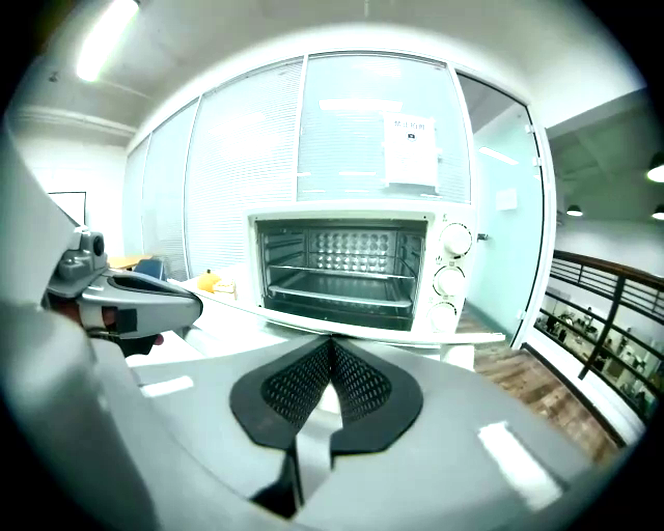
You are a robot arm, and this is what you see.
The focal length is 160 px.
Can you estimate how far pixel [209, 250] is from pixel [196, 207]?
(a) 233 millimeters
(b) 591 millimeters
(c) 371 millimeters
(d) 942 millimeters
c
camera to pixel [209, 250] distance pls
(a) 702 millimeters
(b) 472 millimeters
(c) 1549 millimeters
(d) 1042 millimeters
d
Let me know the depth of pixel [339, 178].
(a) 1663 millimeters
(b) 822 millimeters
b
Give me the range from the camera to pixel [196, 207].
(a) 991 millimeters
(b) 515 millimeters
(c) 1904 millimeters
a
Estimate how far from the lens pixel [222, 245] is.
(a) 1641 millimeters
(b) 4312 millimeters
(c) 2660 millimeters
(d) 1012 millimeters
d
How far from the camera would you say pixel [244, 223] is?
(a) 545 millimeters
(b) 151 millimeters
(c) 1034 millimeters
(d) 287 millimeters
d
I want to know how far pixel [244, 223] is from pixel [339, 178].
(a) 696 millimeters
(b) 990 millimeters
a
